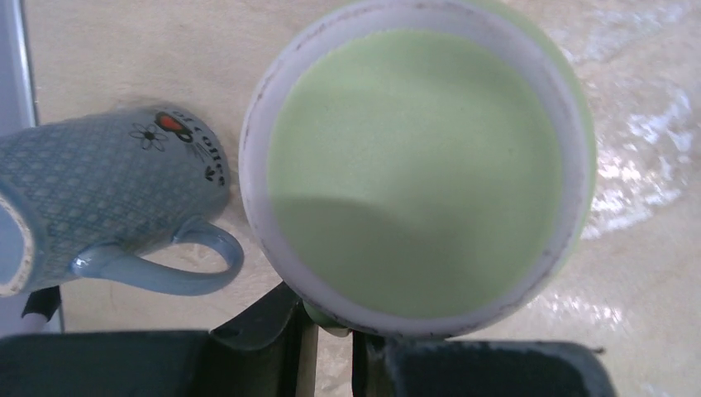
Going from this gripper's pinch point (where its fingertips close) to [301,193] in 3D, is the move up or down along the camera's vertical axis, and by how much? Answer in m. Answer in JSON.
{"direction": "up", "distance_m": 0.026}

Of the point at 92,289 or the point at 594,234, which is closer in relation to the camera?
the point at 594,234

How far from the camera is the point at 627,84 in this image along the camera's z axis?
0.129 m

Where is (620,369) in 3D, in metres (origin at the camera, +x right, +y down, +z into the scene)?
(0.121, 0.077, 0.161)

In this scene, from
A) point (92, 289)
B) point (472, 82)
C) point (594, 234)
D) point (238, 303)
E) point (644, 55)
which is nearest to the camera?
point (472, 82)

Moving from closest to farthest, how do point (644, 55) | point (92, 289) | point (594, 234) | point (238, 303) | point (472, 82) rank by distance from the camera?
1. point (472, 82)
2. point (644, 55)
3. point (594, 234)
4. point (238, 303)
5. point (92, 289)

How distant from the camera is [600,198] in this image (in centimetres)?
14.2

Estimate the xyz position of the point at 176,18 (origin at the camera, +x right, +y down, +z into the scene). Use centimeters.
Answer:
(-8.4, -8.6, 16.5)

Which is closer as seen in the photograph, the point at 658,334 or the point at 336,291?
the point at 336,291

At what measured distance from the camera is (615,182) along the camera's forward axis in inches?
5.49

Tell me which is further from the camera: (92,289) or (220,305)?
(92,289)

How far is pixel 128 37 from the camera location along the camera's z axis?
174 millimetres

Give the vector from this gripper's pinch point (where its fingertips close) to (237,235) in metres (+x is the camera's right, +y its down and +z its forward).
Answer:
(-0.056, -0.006, 0.044)

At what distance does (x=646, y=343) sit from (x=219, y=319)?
0.719ft

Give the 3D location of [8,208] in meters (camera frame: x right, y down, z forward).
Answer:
(-0.102, 0.002, 0.103)

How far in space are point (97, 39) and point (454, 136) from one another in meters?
0.199

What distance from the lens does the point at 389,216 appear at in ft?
0.239

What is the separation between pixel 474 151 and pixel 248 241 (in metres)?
0.151

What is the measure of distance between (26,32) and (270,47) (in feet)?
0.472

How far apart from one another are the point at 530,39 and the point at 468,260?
44 millimetres

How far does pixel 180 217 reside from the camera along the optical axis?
0.498 ft

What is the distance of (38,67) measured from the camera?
0.636 ft

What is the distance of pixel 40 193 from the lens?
10.8cm

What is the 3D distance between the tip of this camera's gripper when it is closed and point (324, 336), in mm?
72

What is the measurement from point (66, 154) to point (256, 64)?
82mm

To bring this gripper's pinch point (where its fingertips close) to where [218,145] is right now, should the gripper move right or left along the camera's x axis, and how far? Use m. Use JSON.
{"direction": "left", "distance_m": 0.061}

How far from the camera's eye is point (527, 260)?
0.070 meters
